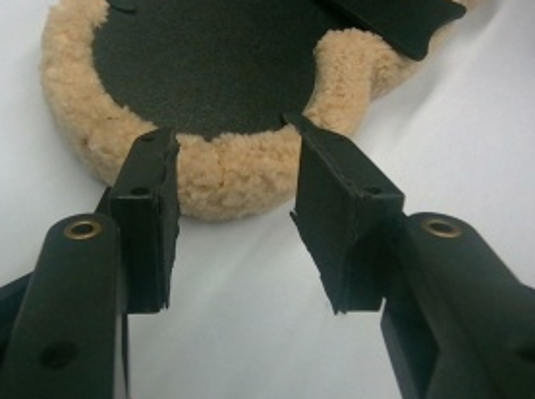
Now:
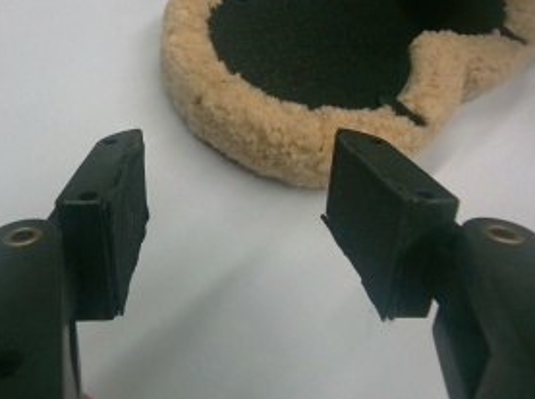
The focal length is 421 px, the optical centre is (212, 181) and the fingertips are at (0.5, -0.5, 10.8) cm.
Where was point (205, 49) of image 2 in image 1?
[88, 81]
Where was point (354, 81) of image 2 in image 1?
[256, 99]
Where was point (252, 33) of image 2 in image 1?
[142, 54]
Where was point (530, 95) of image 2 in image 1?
[443, 81]
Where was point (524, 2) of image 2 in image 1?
out of view
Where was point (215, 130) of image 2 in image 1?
[108, 172]
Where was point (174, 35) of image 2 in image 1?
[52, 68]
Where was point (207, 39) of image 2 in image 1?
[91, 68]
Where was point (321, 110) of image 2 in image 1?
[220, 139]
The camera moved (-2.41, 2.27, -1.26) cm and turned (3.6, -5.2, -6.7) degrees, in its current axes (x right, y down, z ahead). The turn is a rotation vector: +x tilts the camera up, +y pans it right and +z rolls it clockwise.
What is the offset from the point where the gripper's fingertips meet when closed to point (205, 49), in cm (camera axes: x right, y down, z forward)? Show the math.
Same point in image 1: (88, 81)
Lens distortion: small
With the camera's turn undone = (88, 81) rotated by (-3.6, 5.2, 6.7) degrees = (140, 99)
Parallax in x = 140 − 205 = -65 px
Pixels from centre = 140 − 212 = -72 px
Depth = (focal length × move right − pixels from centre × move ahead) / parallax = (421 × (-2.41) − (-72) × (-1.26)) / (-65) = (-1014.61 − 90.72) / (-65) = -1105.33 / (-65) = 17.0 cm
Right of the camera = (x − centre x) × depth / focal length = (205 − 212) × 17.0 / 421 = -0.3 cm
Down from the camera = (y − centre y) × depth / focal length = (49 − 181) × 17.0 / 421 = -5.3 cm
From the fingertips = (right, down, depth) − fingertips = (-0.3, -5.3, 17.0) − (0.5, -0.5, 10.8) = (-0.8, -4.8, 6.2) cm
Between the fingers? no
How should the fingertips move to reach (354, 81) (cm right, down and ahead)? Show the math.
Same point in image 1: (256, 99)
Lens distortion: small
With the camera's turn undone = (256, 99) rotated by (-3.6, 5.2, 6.7) degrees = (302, 133)
Parallax in x = 302 − 354 = -52 px
Pixels from centre = 302 − 212 = 90 px
Depth = (focal length × move right − pixels from centre × move ahead) / parallax = (421 × (-2.41) − 90 × (-1.26)) / (-52) = (-1014.61 − (-113.4)) / (-52) = -901.21 / (-52) = 17.3 cm
Right of the camera = (x − centre x) × depth / focal length = (354 − 212) × 17.3 / 421 = 5.8 cm
Down from the camera = (y − centre y) × depth / focal length = (81 − 181) × 17.3 / 421 = -4.1 cm
From the fingertips = (right, down, depth) − fingertips = (5.8, -4.1, 17.3) − (0.5, -0.5, 10.8) = (5.3, -3.6, 6.5) cm
Between the fingers? no
